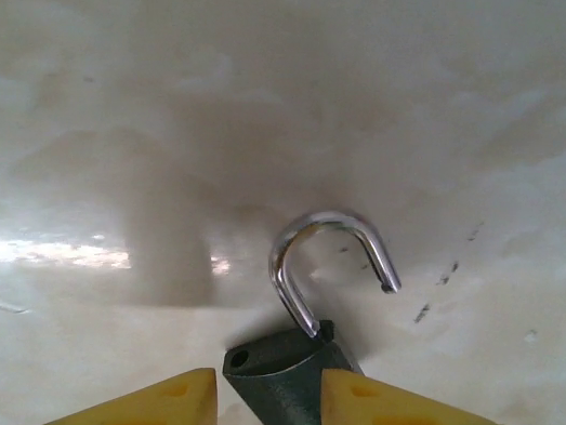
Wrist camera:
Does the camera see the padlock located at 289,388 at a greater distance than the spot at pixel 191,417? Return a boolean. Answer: true
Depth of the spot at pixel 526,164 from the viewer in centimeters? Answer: roughly 10.5 centimeters
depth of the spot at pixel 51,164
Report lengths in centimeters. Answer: roughly 8.6 centimeters
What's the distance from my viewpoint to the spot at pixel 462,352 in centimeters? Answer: roughly 12.9 centimeters
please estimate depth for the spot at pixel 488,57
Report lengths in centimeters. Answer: roughly 9.2 centimeters
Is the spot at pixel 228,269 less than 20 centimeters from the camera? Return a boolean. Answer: true
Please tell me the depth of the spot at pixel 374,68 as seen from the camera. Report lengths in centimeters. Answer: roughly 8.9 centimeters
